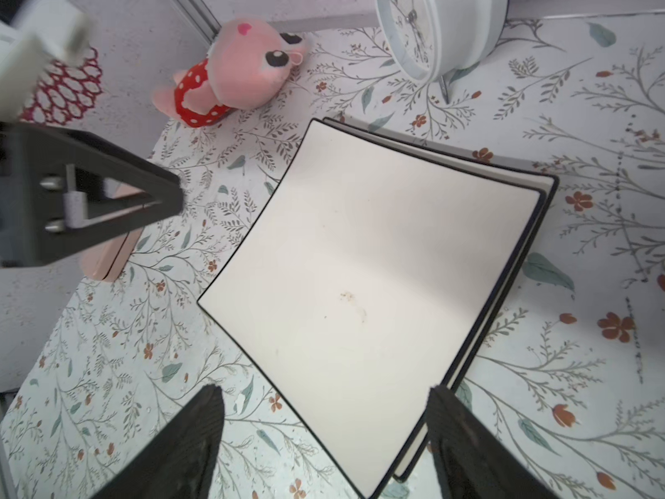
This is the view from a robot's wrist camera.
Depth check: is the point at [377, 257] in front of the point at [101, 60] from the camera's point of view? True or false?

true

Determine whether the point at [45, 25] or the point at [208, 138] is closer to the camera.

point at [45, 25]

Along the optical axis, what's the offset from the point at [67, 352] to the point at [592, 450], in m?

-0.241

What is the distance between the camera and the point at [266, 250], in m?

0.286

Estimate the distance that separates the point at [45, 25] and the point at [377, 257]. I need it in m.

0.252

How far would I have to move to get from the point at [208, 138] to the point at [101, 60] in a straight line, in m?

0.241

